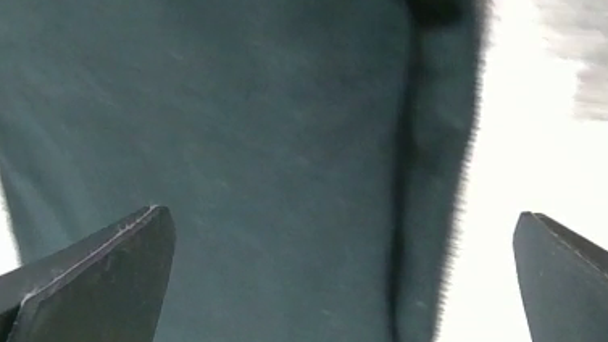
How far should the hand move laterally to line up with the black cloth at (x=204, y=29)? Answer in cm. 4.1 cm to the left
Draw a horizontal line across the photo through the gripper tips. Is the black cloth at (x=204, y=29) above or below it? above
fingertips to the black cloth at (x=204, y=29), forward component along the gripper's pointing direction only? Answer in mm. 63 mm
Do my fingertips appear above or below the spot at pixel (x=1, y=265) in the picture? above
